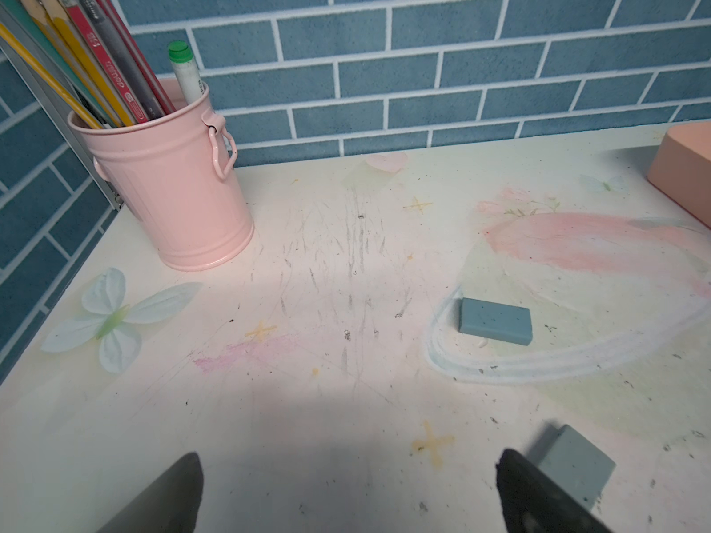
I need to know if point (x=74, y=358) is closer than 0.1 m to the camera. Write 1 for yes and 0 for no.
0

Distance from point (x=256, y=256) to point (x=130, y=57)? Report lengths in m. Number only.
0.150

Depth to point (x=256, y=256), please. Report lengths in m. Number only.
0.277

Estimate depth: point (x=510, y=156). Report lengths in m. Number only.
0.373

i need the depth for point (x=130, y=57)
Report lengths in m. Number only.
0.176

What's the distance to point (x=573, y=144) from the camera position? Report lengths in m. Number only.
0.386

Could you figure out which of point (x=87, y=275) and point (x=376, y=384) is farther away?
point (x=87, y=275)

